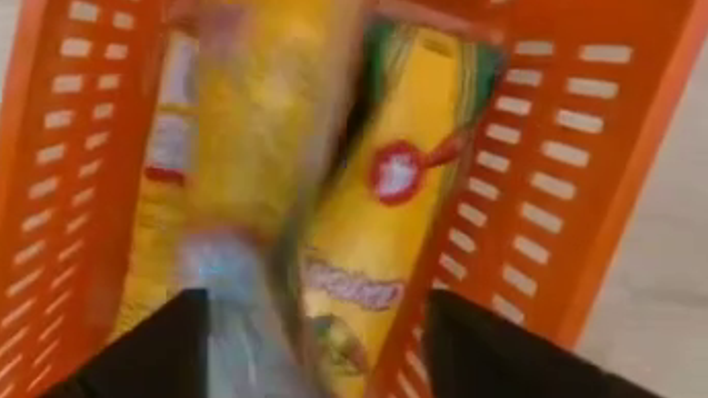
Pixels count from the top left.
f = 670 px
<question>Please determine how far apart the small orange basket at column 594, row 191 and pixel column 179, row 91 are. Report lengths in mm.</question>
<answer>Approx. 91 millimetres</answer>
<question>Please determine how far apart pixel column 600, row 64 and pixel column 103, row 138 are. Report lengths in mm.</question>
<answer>Approx. 104 millimetres</answer>
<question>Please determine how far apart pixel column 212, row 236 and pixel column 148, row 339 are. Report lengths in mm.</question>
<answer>Approx. 57 millimetres</answer>
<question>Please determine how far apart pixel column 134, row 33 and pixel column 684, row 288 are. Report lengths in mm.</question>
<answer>Approx. 163 millimetres</answer>
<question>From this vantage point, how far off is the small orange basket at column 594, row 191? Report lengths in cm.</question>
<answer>Approx. 13.0 centimetres</answer>
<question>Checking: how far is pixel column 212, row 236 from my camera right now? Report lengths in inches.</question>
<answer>Approx. 5.4 inches</answer>
